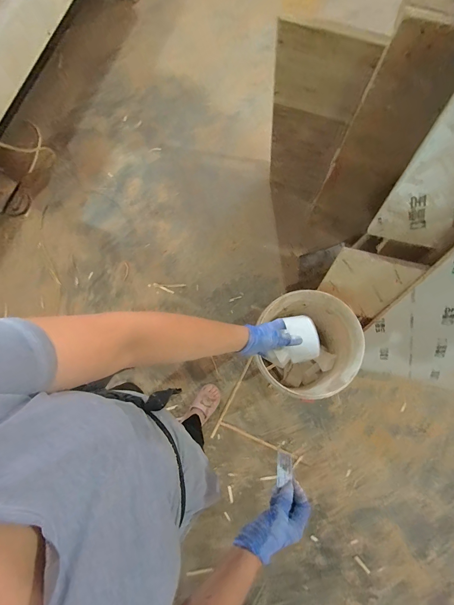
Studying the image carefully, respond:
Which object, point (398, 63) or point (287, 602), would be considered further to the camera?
point (287, 602)

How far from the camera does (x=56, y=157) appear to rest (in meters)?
1.730

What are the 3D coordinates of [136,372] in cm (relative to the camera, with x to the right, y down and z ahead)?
(-41.4, 33.1, 134.8)

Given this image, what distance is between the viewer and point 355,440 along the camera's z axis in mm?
1169

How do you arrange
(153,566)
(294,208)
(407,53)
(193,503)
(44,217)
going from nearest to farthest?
(153,566) < (193,503) < (407,53) < (294,208) < (44,217)

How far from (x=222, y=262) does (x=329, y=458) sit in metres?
1.006

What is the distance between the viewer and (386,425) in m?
1.175

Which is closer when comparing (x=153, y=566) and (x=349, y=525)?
(x=153, y=566)

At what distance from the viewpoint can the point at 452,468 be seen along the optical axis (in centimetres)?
109.8

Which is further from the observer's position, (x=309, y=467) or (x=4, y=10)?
(x=4, y=10)

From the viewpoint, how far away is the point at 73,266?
1.544 meters

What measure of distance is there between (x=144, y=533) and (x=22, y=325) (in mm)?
206

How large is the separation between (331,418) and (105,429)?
3.848 ft

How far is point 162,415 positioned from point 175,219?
4.016 ft

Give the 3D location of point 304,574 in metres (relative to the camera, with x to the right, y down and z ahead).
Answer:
(0.290, 1.019, 1.000)

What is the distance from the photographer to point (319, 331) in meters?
1.055

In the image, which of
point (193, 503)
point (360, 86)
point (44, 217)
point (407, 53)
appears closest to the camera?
point (193, 503)

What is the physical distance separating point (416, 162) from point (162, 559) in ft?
2.359

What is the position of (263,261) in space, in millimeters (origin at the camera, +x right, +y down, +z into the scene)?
(188, -196, 1468)

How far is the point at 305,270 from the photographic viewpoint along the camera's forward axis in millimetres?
1405

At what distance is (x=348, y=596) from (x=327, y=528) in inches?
8.54

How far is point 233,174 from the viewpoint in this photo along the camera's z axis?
63.15 inches

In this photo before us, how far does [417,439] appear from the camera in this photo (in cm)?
114.9
